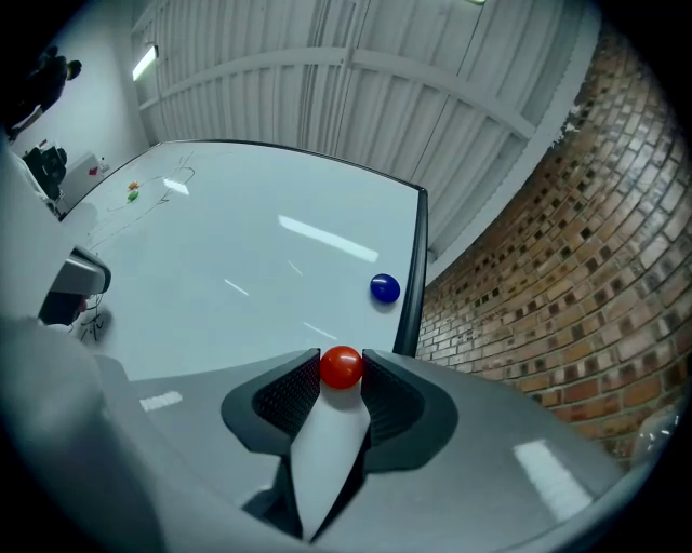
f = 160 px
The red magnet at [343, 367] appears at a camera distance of 0.10 m.
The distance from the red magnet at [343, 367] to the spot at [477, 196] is 1.71 m.
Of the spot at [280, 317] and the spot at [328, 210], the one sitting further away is the spot at [328, 210].
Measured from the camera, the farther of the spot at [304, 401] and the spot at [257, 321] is the spot at [257, 321].
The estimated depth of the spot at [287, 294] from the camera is 0.14 m.
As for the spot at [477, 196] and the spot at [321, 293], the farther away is the spot at [477, 196].
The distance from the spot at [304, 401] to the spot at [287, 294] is 0.08 m.
